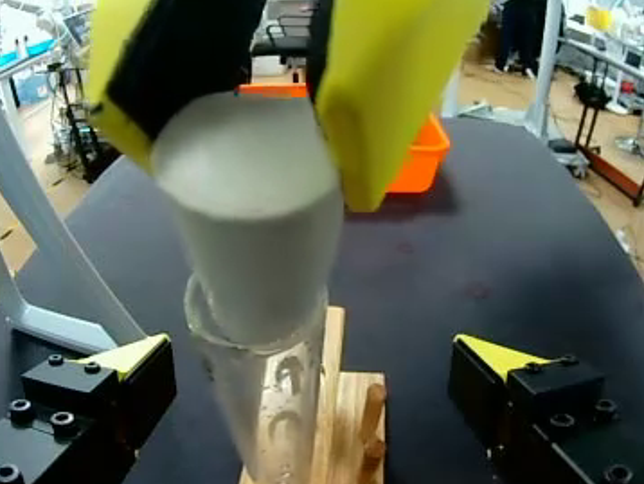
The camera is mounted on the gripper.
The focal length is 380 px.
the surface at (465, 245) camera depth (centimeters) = 37.3
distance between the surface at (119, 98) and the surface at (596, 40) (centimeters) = 452.2
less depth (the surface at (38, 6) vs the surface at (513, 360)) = surface at (513, 360)
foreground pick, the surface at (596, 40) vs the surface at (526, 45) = surface at (596, 40)
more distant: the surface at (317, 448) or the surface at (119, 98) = surface at (317, 448)
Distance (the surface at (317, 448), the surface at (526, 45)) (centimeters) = 459.5
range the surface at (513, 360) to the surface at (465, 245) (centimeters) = 30.7
